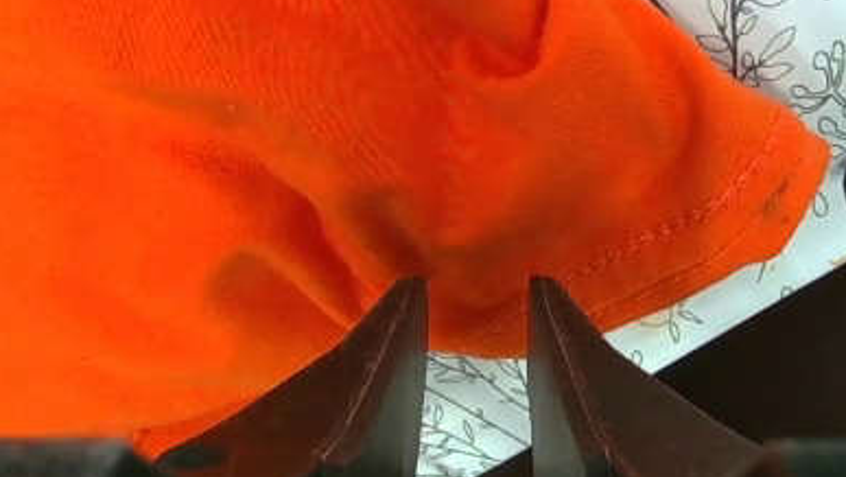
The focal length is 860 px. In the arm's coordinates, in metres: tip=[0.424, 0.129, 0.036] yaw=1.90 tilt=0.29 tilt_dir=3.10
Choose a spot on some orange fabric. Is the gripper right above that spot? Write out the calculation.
Orange fabric: pixel (169, 55)
Where the gripper would land: (472, 268)
Gap right in the image ~ -0.046 m
Gap up in the image ~ 0.042 m
Image right, in the arm's axes = (cos(yaw), sin(yaw)) = (cos(1.90), sin(1.90)) = (-0.323, 0.946)
Image up, in the arm's axes = (-sin(yaw), cos(yaw)) = (-0.946, -0.323)
Move = gap right * image right + gap up * image up = -0.046 * (-0.323, 0.946) + 0.042 * (-0.946, -0.323) = (-0.025, -0.057) m
Goal = tip + move = (0.424, 0.129) + (-0.025, -0.057) = (0.399, 0.072) m
Length of the move = sqrt((-0.025)**2 + (-0.057)**2) = 0.062 m
Lined up (within 0.02 m)? 0.062 >= 0.02, so no
